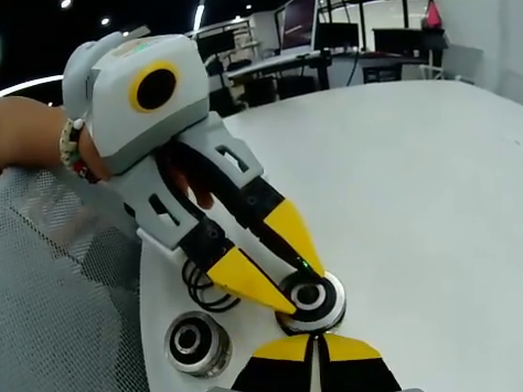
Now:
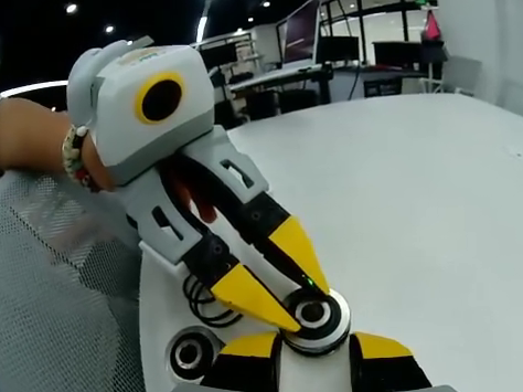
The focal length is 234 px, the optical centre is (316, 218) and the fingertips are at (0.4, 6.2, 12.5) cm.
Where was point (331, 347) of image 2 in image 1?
[325, 329]
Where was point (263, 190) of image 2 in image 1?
[258, 174]
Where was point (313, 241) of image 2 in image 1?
[308, 224]
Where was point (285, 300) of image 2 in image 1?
[281, 283]
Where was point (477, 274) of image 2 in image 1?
[471, 260]
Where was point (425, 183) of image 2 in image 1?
[422, 169]
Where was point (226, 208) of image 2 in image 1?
[223, 193]
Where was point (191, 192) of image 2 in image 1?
[188, 179]
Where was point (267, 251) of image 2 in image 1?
[263, 234]
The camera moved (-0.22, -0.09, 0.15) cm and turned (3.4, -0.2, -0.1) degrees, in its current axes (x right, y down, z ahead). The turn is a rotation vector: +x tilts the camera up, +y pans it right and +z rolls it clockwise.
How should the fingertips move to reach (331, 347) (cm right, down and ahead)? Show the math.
Match in image 1: (325, 329)
Lens distortion: too large to triangulate
Depth ≈ 11.5 cm
Right of the camera ≈ 0.8 cm
Down from the camera ≈ 7.1 cm
Offset = (right, down, depth) - fingertips = (0.8, 7.1, 11.5) - (0.4, 6.2, 12.5) = (0.4, 0.9, -1.0) cm
Would the fingertips close on that exact spot? yes
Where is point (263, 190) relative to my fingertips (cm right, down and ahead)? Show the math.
Match in image 1: (258, 174)
Lens distortion: small
With the camera's turn undone = (258, 174) rotated by (-3.4, 0.2, 0.1) degrees = (259, 188)
Shift in x = 259 - 263 = -4 px, too small to triangulate
Depth ≈ 13.3 cm
Right of the camera = (x - centre x) × depth / focal length = (263 - 316) × 13.3 / 234 = -3.0 cm
Down from the camera = (y - centre y) × depth / focal length = (190 - 218) × 13.3 / 234 = -1.6 cm
Offset = (right, down, depth) - fingertips = (-3.0, -1.6, 13.3) - (0.4, 6.2, 12.5) = (-3.4, -7.8, 0.8) cm
Would the fingertips close on that exact spot? no
